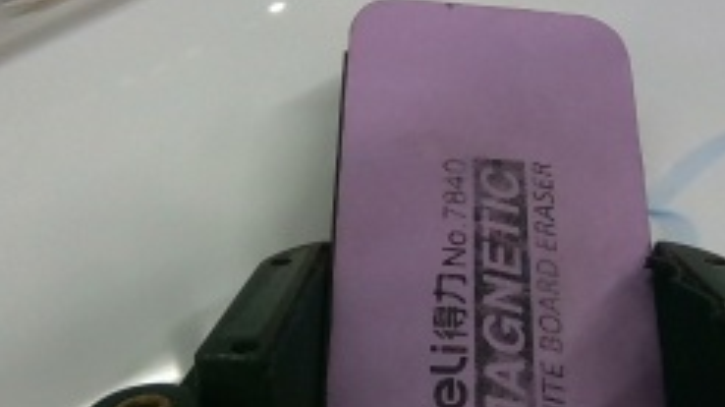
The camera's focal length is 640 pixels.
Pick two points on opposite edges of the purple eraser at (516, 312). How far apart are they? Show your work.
True span ≈ 4.4 cm
Edges: (334, 312), (652, 312)
Span in the image = 652 - 334 = 318 px
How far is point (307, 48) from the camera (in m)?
0.148
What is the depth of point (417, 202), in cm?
9.0
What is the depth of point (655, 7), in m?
0.155
